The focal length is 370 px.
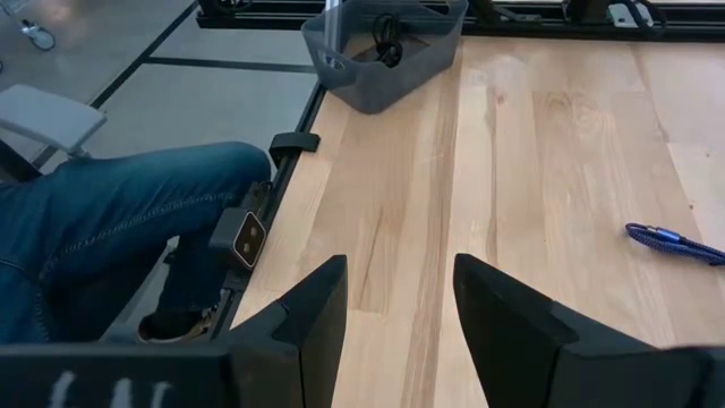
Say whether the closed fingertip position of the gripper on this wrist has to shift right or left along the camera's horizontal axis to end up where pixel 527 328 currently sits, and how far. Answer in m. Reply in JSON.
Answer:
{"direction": "right", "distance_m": 0.019}

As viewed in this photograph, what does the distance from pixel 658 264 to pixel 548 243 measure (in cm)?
9.3

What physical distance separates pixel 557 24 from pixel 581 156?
25.1cm

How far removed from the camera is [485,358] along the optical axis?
3.33 inches

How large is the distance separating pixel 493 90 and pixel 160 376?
1.706 ft

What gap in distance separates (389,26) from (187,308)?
2.648 ft

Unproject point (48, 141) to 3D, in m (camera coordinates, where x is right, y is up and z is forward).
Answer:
(-0.540, 0.113, 0.622)

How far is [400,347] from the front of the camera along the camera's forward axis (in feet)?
1.005

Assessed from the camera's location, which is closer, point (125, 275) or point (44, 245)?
point (44, 245)

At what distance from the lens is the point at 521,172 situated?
0.403 metres

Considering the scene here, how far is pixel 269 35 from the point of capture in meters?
2.253

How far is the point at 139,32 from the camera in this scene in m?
2.459

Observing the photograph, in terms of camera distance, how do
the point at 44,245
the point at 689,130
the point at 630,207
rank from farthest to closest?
the point at 44,245 → the point at 689,130 → the point at 630,207

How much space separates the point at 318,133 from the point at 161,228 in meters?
0.399

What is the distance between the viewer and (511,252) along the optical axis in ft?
1.143

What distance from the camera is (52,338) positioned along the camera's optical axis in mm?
561

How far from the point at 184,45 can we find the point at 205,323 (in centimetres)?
198.9

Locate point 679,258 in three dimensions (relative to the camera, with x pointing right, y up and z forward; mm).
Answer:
(286, -47, 329)

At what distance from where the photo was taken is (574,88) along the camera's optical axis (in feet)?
1.554

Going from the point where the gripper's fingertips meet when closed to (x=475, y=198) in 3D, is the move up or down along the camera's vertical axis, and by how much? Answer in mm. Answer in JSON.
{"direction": "up", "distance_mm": 27}

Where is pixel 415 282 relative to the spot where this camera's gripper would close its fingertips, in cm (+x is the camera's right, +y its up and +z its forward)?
(3.7, -5.1, 22.9)

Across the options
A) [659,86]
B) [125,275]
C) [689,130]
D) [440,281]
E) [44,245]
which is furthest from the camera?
[125,275]

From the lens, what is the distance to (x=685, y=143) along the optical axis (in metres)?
0.406

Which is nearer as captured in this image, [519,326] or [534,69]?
[519,326]

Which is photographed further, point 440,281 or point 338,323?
point 440,281

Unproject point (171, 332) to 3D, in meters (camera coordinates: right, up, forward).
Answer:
(-0.506, -0.331, 0.961)

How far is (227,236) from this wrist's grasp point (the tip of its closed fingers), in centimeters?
25.3
